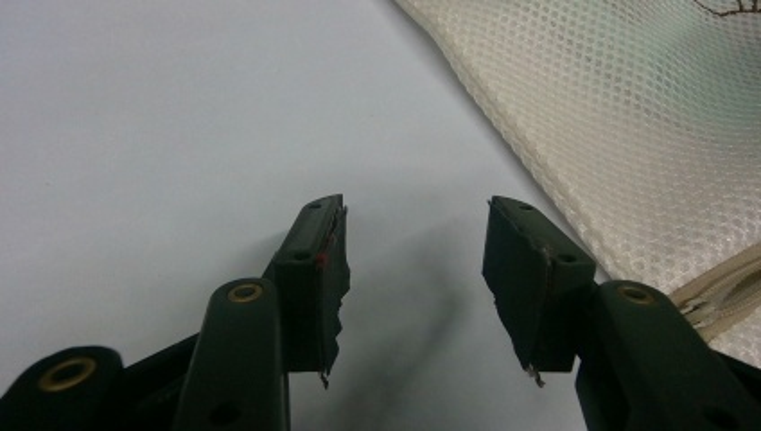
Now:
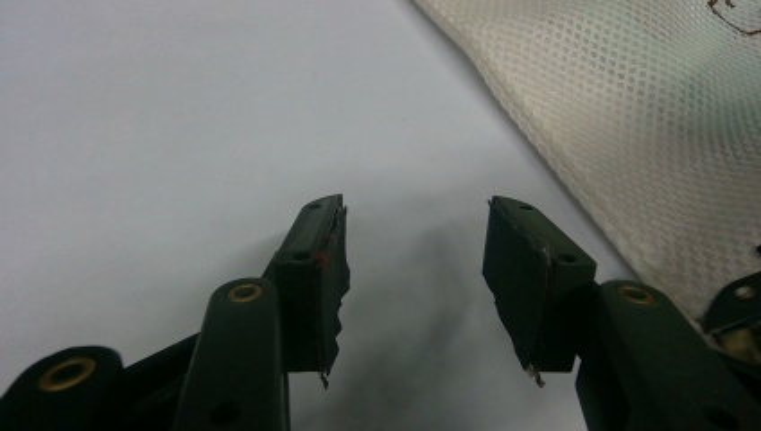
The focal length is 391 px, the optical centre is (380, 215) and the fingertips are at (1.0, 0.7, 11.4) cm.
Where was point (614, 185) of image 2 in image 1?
[586, 183]
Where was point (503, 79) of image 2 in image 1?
[468, 64]
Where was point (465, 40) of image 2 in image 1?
[431, 24]
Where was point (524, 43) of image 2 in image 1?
[490, 27]
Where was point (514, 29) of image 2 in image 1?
[480, 13]
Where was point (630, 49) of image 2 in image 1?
[598, 31]
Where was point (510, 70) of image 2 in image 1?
[475, 54]
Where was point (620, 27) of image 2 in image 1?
[587, 9]
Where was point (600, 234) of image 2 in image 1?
[575, 235]
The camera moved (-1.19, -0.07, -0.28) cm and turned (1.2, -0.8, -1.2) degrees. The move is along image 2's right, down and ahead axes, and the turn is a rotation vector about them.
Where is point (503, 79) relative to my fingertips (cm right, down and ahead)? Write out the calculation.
Match in image 1: (468, 64)
Lens distortion: small
Corrected for the turn = (468, 64) rotated by (-1.2, 0.8, 1.2) degrees = (476, 75)
Disparity in x = 476 − 503 = -27 px
Pixels from centre = 476 − 380 = 96 px
Depth = (focal length × move right − pixels from centre × move ahead) ÷ disparity = (391 × (-1.19) − 96 × (-0.28)) ÷ (-27) = (-465.29 − (-26.88)) ÷ (-27) = -438.41 ÷ (-27) = 16.2 cm
Right of the camera = (x − centre x) × depth ÷ focal length = (503 − 380) × 16.2 ÷ 391 = 5.1 cm
Down from the camera = (y − centre y) × depth ÷ focal length = (79 − 215) × 16.2 ÷ 391 = -5.6 cm
From the fingertips = (right, down, depth) − fingertips = (5.1, -5.6, 16.2) − (1.0, 0.7, 11.4) = (4.1, -6.3, 4.8) cm
Between the fingers? no
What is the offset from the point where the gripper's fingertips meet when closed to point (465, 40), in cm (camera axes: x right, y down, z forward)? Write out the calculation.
Match in image 1: (431, 24)
Lens distortion: small
Corrected for the turn = (431, 24) rotated by (-1.2, 0.8, 1.2) degrees = (440, 35)
Disparity in x = 440 − 465 = -25 px
Pixels from centre = 440 − 380 = 60 px
Depth = (focal length × move right − pixels from centre × move ahead) ÷ disparity = (391 × (-1.19) − 60 × (-0.28)) ÷ (-25) = (-465.29 − (-16.8)) ÷ (-25) = -448.49 ÷ (-25) = 17.9 cm
Right of the camera = (x − centre x) × depth ÷ focal length = (465 − 380) × 17.9 ÷ 391 = 3.9 cm
Down from the camera = (y − centre y) × depth ÷ focal length = (40 − 215) × 17.9 ÷ 391 = -8.0 cm
From the fingertips = (right, down, depth) − fingertips = (3.9, -8.0, 17.9) − (1.0, 0.7, 11.4) = (2.9, -8.7, 6.5) cm
Between the fingers? no
